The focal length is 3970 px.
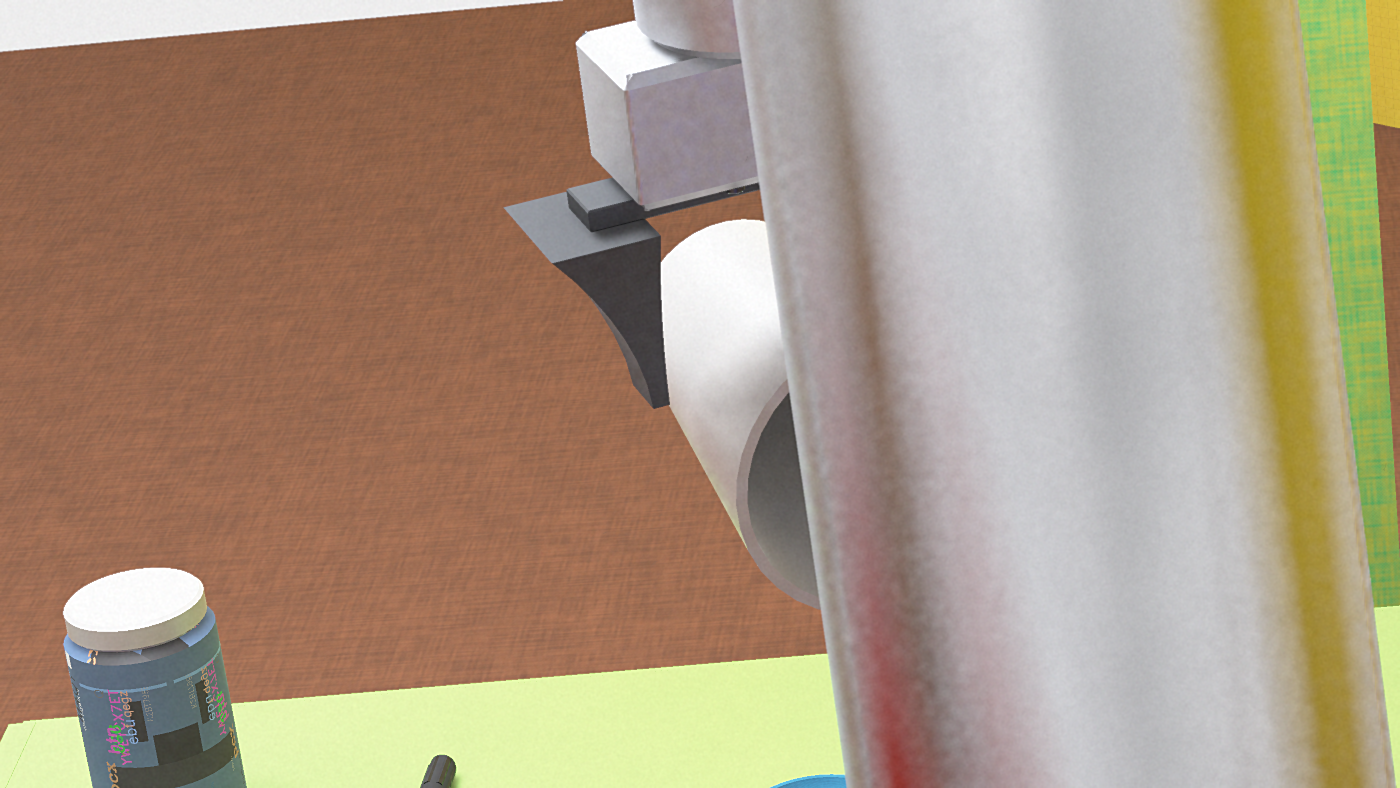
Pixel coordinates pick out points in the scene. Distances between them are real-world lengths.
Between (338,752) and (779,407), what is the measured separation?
118.8cm

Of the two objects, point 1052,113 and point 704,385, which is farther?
point 704,385

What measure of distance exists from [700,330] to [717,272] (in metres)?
0.02

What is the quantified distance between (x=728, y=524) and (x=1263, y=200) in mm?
2974

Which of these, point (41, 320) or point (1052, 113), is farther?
point (41, 320)

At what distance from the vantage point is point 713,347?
101.5 centimetres

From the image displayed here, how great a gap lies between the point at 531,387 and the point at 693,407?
9.394ft

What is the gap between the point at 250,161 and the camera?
464.4cm

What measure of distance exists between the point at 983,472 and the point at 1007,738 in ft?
0.12

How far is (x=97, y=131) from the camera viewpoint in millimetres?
4826

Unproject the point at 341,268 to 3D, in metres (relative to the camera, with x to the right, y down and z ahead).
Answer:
(-0.385, -0.135, 4.262)

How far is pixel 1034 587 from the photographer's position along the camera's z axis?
0.54 meters

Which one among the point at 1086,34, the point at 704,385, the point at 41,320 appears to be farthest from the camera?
the point at 41,320

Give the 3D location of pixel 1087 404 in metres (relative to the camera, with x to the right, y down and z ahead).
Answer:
(0.053, 0.001, 0.539)

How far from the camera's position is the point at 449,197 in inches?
174.65

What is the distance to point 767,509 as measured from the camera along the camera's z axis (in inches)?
40.80

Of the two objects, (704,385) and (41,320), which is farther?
(41,320)

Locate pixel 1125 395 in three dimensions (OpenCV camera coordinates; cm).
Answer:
(5.8, 0.0, 53.9)

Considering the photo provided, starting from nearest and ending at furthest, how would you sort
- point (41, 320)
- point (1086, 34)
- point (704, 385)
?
point (1086, 34), point (704, 385), point (41, 320)

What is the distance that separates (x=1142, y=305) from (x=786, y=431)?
1.776 feet

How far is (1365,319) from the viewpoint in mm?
2599

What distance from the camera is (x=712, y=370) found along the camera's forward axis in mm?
1009

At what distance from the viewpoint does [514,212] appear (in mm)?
1007
